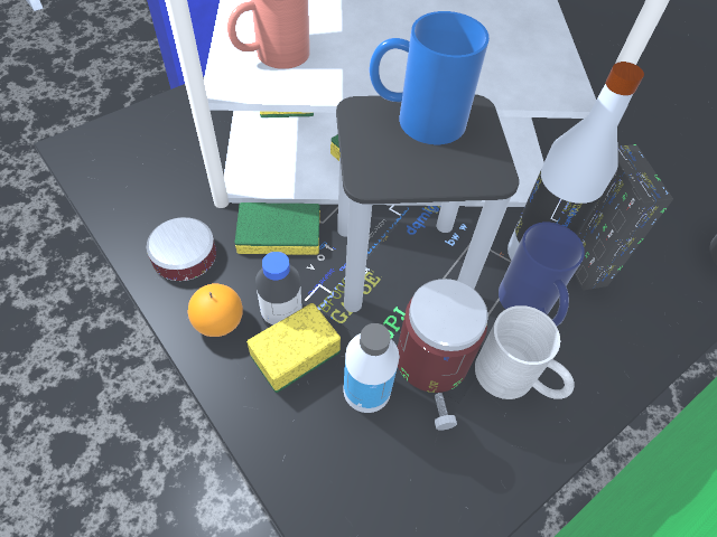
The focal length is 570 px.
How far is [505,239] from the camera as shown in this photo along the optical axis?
815mm

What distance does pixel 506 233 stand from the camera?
82.2 cm

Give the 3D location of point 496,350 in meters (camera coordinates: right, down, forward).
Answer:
(0.149, 0.089, 0.619)

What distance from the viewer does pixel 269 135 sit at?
89.6cm

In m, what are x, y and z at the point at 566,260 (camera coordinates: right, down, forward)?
(0.257, -0.010, 0.709)

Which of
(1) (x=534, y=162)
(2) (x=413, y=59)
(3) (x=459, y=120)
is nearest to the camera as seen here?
(2) (x=413, y=59)

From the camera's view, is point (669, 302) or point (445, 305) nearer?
point (445, 305)

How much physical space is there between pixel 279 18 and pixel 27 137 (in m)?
1.805

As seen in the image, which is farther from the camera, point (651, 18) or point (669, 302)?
point (669, 302)

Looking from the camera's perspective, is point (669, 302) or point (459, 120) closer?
point (459, 120)

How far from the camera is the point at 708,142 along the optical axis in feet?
3.129

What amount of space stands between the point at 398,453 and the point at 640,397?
0.303 m

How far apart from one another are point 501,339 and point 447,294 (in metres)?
0.132

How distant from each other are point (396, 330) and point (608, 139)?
12.90 inches

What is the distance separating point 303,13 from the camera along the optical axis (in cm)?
67.9

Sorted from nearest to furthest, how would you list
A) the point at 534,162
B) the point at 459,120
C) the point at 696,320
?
1. the point at 459,120
2. the point at 696,320
3. the point at 534,162

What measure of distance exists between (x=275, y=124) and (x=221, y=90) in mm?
219

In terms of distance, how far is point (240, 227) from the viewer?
0.773 meters

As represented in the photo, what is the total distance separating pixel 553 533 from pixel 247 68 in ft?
4.234

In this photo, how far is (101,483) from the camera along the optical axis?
4.659 feet

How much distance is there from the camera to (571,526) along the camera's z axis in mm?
1312

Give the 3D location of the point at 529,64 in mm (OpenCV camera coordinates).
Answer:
(225, -269, 754)

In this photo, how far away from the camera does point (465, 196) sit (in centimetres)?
56.1
